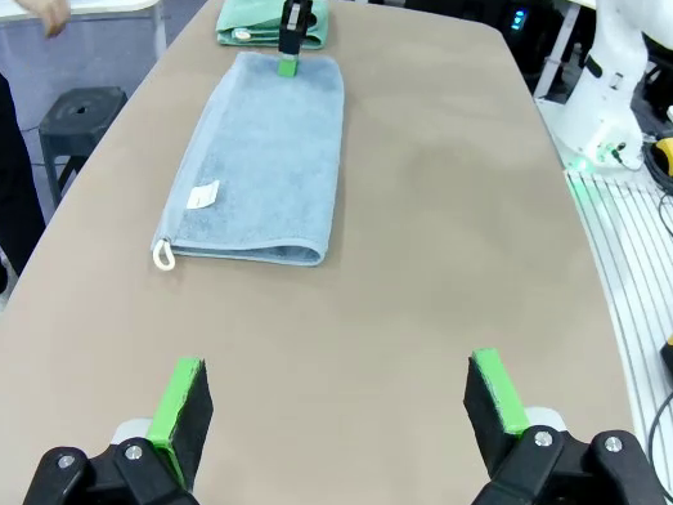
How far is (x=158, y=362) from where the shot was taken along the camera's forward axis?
358 millimetres

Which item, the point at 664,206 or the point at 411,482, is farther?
the point at 664,206

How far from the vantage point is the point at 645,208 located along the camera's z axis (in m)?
0.773

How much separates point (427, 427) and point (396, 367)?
57mm

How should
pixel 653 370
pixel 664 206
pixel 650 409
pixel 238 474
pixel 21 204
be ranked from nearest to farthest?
pixel 238 474 → pixel 650 409 → pixel 653 370 → pixel 664 206 → pixel 21 204

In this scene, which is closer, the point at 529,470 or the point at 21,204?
the point at 529,470

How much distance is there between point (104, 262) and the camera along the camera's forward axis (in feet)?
1.353

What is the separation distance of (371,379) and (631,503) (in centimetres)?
30.3

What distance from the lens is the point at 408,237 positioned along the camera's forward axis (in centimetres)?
47.1

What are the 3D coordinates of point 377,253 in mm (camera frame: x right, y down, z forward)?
(40, 1, 454)

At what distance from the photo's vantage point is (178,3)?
2851 mm

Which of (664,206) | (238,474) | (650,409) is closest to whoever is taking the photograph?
(238,474)

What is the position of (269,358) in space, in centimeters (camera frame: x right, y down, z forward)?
(-5.5, 8.7, 37.3)

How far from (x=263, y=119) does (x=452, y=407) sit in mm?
392

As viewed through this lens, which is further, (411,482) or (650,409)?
(650,409)

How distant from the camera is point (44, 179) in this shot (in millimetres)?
1690

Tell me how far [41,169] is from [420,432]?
1.993 meters

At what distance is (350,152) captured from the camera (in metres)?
0.546

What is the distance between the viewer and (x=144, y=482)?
3.13 inches

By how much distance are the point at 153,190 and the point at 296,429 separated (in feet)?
0.976

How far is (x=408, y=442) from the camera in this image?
339mm

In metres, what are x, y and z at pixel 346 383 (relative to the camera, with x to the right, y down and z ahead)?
(0.008, 0.105, 0.366)

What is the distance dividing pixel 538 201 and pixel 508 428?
1.585 ft
